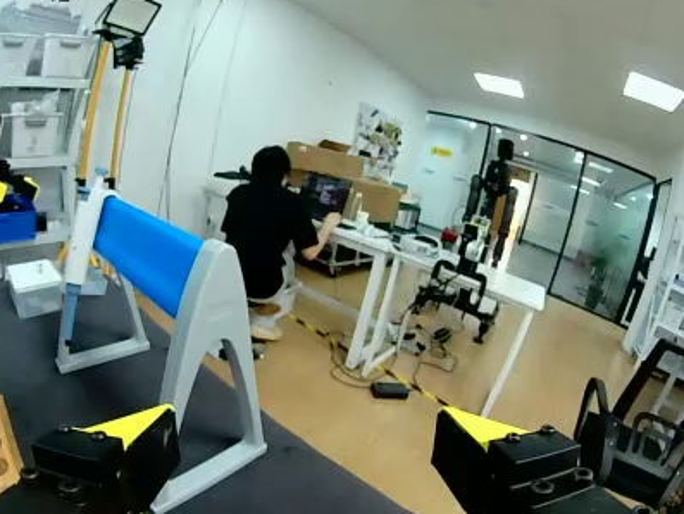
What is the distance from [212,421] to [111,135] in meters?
2.332

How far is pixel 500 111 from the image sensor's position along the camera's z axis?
4.985 metres

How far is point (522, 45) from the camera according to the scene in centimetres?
265.6

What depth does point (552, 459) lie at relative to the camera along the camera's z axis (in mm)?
64

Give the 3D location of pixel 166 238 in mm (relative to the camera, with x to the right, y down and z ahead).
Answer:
(-150, -18, 287)

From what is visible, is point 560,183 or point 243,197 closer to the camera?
point 243,197

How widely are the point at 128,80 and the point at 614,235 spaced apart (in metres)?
5.825

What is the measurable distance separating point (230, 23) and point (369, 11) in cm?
130.6

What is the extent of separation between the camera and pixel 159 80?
2170 millimetres

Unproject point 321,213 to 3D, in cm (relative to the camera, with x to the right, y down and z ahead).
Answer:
(-12.7, -27.4, 225.2)

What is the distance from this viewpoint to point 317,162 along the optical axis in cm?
337.1

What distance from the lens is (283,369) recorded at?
186.9cm

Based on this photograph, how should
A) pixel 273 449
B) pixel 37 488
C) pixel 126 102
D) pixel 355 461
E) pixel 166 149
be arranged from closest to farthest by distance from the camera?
pixel 37 488
pixel 273 449
pixel 355 461
pixel 126 102
pixel 166 149

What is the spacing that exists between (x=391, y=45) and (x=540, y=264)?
12.064 ft

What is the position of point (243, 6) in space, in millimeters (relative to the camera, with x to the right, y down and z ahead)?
(-764, -2145, 2463)

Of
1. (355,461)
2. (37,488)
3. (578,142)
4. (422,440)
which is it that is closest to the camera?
(37,488)

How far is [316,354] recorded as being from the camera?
208.8cm

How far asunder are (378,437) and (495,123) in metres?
5.114

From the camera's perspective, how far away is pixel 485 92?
448.0cm

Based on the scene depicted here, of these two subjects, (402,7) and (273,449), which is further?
(402,7)

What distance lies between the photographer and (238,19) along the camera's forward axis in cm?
249.6

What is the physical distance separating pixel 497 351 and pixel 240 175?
93.39 inches
